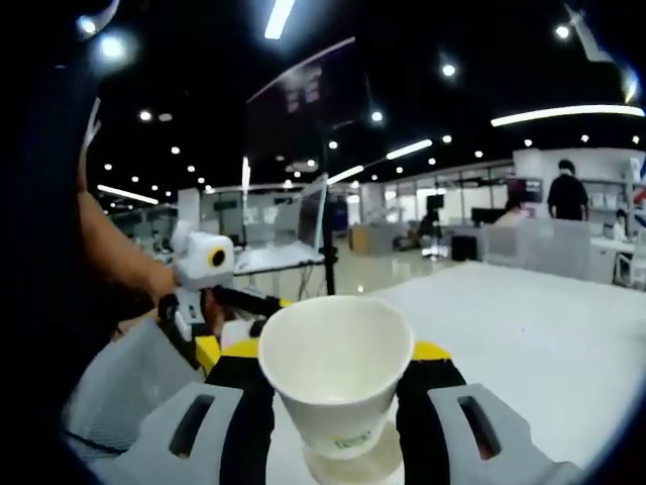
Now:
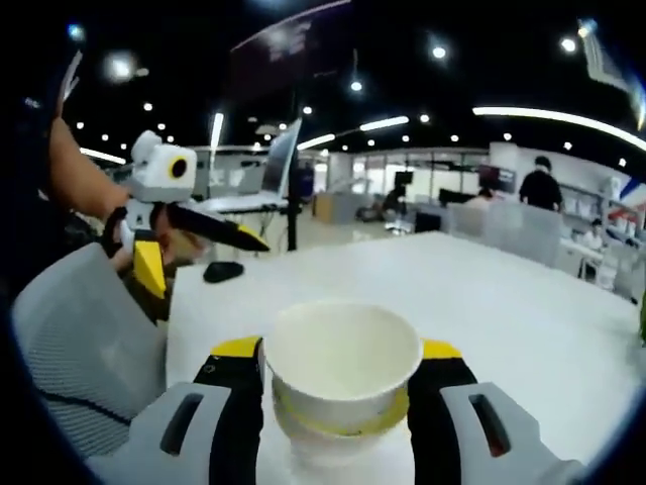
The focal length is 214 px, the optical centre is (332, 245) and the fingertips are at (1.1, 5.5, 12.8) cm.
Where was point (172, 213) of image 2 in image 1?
[217, 294]
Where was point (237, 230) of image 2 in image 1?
[279, 305]
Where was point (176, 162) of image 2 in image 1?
[215, 253]
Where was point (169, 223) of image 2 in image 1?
[215, 301]
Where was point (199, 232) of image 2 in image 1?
[244, 308]
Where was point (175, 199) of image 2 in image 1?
[218, 283]
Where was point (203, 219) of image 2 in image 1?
[246, 297]
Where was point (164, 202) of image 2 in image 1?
[209, 287]
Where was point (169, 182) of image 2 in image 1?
[211, 270]
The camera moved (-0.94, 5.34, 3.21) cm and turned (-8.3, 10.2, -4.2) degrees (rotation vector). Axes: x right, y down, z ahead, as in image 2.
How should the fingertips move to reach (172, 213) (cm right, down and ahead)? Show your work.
In image 1: (217, 294)
Lens distortion: too large to triangulate
Depth ~ 19.6 cm
Right of the camera ~ -18.8 cm
Down from the camera ~ -3.7 cm
Offset = (right, down, depth) - fingertips = (-18.8, -3.7, 19.6) - (1.1, 5.5, 12.8) = (-19.9, -9.2, 6.8) cm
Between the fingers? no
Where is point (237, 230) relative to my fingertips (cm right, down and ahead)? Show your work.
In image 1: (279, 305)
Lens distortion: too large to triangulate
Depth ~ 23.9 cm
Right of the camera ~ -11.4 cm
Down from the camera ~ -1.7 cm
Offset = (right, down, depth) - fingertips = (-11.4, -1.7, 23.9) - (1.1, 5.5, 12.8) = (-12.5, -7.2, 11.1) cm
Between the fingers? no
